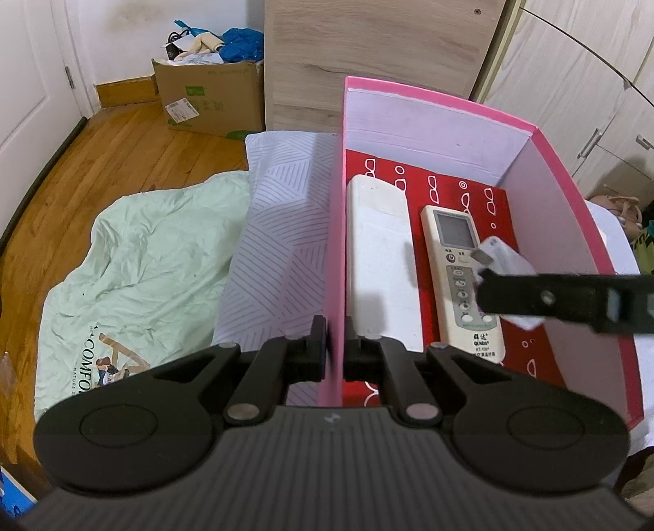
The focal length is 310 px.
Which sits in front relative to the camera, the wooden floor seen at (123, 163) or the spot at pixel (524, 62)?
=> The spot at pixel (524, 62).
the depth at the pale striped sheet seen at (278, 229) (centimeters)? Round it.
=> 27 cm.
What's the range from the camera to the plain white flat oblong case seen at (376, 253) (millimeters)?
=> 214 mm.
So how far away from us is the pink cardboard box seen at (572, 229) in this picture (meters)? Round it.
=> 0.20 m.
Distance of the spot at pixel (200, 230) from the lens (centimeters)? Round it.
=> 64 cm.
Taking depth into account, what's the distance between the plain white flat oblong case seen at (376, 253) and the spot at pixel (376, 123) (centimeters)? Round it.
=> 14 cm.
